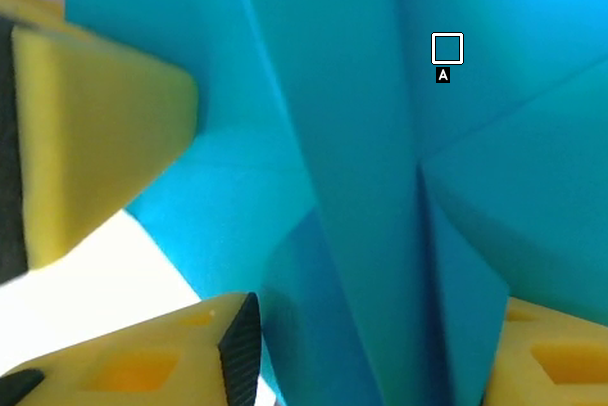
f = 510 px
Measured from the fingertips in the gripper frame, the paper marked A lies 1.7 centimeters right, 4.5 centimeters up and 2.1 centimeters forward.
